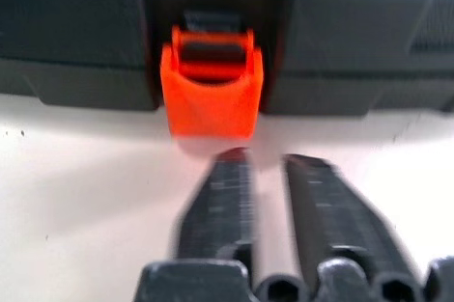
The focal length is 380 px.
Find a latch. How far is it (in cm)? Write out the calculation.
Position in the image: (212, 91)
Edges: (160, 81), (262, 86)
Size in pixels = √((262 - 160)² + (86 - 81)²) = 102 px
Physical size ≈ 2.7 cm
Depth = focal length × physical size / size in pixels = 380 × 2.7 / 102 = 10.1 cm
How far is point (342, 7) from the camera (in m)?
0.092
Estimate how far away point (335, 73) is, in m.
0.110
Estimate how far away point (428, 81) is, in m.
0.117
